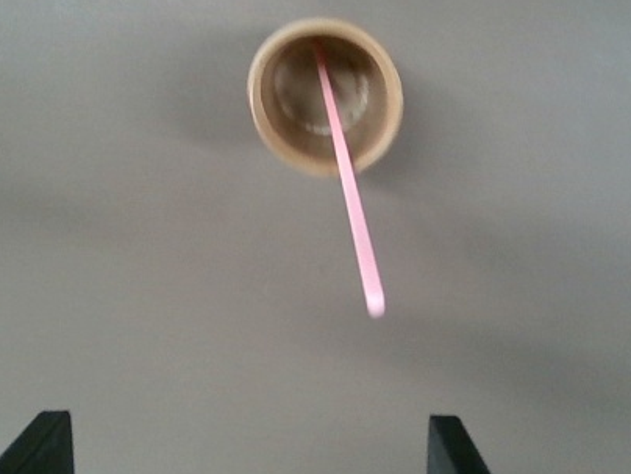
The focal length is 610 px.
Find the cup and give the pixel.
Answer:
[324,97]

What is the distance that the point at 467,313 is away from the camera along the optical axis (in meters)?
0.48

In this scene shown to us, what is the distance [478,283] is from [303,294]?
0.449ft

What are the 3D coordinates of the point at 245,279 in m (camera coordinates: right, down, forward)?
(-0.055, 0.033, 0.479)

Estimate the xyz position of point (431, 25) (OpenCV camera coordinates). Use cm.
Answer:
(8.2, -14.9, 42.1)

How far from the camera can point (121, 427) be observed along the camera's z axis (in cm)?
52.1

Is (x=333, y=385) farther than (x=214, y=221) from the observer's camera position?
Yes

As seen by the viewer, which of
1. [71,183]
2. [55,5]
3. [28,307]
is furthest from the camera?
[28,307]

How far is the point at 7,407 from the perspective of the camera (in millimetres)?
518

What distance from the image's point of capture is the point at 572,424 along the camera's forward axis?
0.51 m

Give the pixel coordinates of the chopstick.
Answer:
[350, 191]

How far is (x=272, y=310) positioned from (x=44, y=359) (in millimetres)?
199

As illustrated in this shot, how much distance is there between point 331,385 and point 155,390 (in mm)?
148

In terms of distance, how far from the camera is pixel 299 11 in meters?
0.42

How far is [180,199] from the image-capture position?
0.46 meters

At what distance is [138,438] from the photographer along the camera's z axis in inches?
20.64

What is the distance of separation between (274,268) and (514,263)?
0.19 m

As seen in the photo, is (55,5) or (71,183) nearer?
(55,5)

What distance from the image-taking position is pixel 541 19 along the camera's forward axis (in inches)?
16.51
